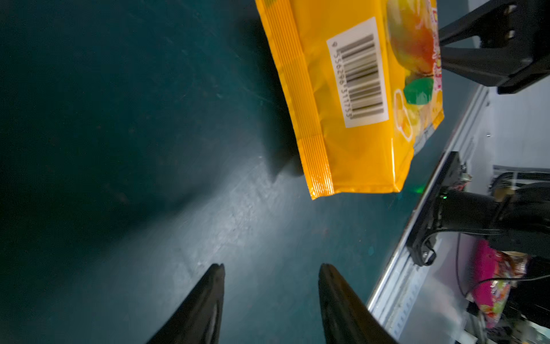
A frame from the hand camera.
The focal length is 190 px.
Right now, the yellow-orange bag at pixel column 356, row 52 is 0.116 meters from the gripper tips.
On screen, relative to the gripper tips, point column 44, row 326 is lower.
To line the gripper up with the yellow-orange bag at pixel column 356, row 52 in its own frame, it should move 0.044 meters right and 0.093 meters up.
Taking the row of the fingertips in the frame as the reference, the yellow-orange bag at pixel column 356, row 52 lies above it.
